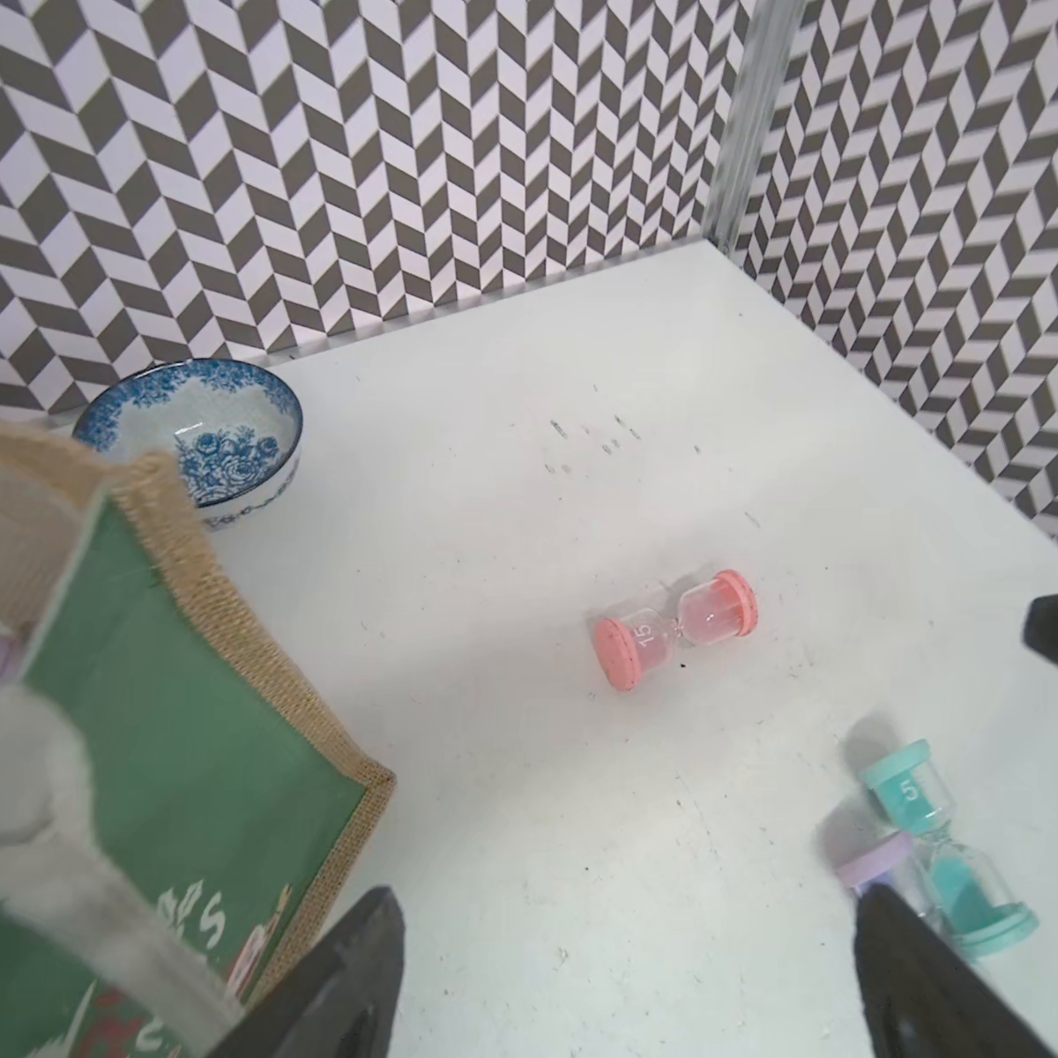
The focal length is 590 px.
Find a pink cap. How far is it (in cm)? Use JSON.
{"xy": [619, 655], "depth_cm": 35.9}
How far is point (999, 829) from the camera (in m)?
0.37
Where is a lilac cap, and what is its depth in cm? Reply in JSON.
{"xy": [890, 853], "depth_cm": 31.5}
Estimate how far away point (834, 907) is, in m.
0.33
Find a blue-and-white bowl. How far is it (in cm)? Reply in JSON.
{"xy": [219, 413], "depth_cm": 42.2}
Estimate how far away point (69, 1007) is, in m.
0.13
